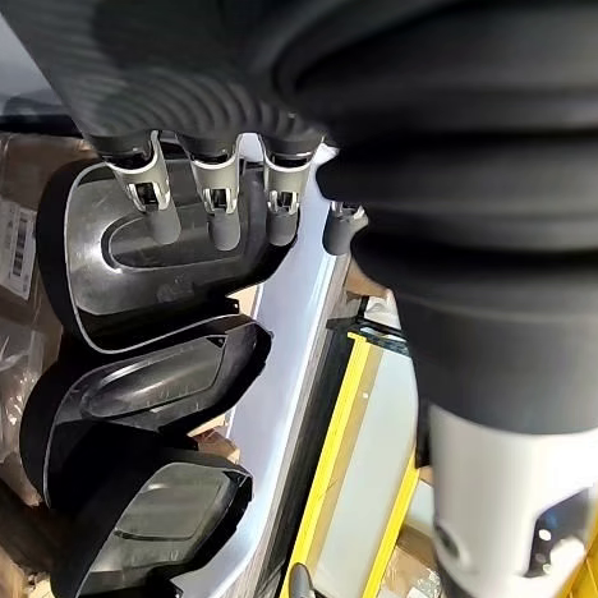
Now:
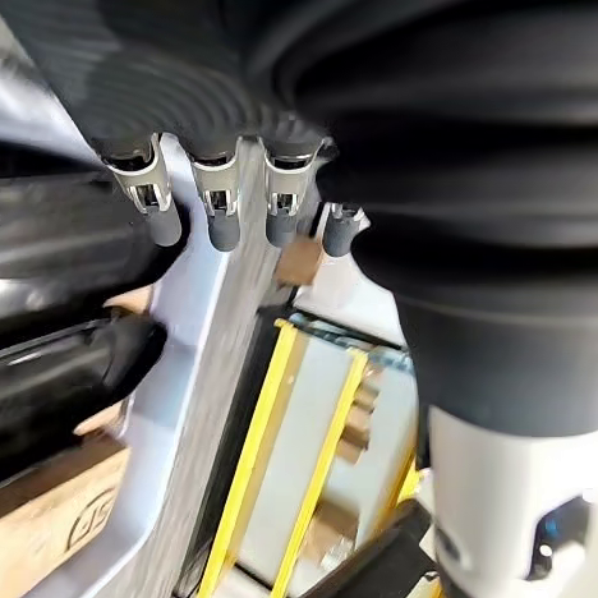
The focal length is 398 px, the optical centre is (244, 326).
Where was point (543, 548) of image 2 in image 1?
on the gripper
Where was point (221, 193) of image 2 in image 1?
on the gripper
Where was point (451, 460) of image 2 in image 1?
on the gripper
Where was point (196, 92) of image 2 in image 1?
on the gripper
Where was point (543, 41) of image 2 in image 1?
on the gripper
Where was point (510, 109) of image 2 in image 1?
on the gripper
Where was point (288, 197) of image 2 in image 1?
on the gripper
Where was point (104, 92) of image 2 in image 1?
on the gripper
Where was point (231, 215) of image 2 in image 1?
on the gripper
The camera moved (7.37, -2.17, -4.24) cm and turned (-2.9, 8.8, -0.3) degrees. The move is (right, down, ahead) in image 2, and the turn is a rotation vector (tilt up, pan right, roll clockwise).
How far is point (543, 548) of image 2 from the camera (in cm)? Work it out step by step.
In image 1: it moves with the camera, so can't triangulate
Depth by eye ≈ 6.4 cm
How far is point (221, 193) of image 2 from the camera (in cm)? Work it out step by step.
In image 1: it moves with the camera, so can't triangulate
Depth by eye ≈ 15.7 cm
